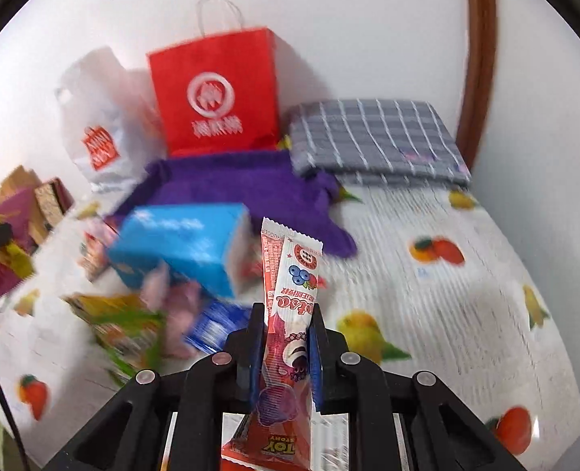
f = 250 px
Measured point to point, the surface at [270, 417] and the surface at [195, 332] are 142 mm apart.
Looking through the camera, the surface at [270, 417] is about 80 mm away.
Out of the surface at [195, 332] and the surface at [227, 448], the one further from the camera is the surface at [195, 332].
